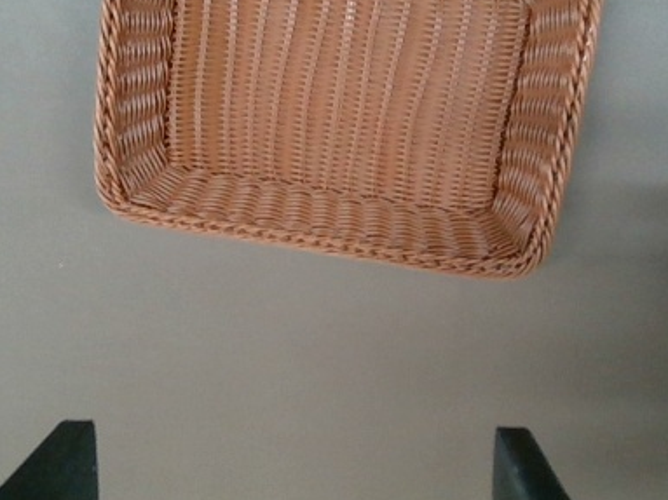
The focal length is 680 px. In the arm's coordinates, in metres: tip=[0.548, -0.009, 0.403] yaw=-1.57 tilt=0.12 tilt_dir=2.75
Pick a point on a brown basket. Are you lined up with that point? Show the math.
Brown basket: at (351, 79)
Where the gripper would land: (349, 185)
Error right in the image: about 0.003 m
Error up in the image: about 0.085 m
Image right, in the arm's axes = (cos(yaw), sin(yaw)) = (cos(-1.57), sin(-1.57)) = (0.001, -1.000)
Image up, in the arm's axes = (-sin(yaw), cos(yaw)) = (1.000, 0.001)
Move = error right * image right + error up * image up = 0.003 * (0.001, -1.000) + 0.085 * (1.000, 0.001) = (0.085, -0.003) m
New position = tip + move = (0.548, -0.009) + (0.085, -0.003) = (0.633, -0.012) m
Distance to move = sqrt(0.085^2 + (-0.003)^2) = 0.085 m
Lined up (within 0.02 m)? 0.085 >= 0.02, so no
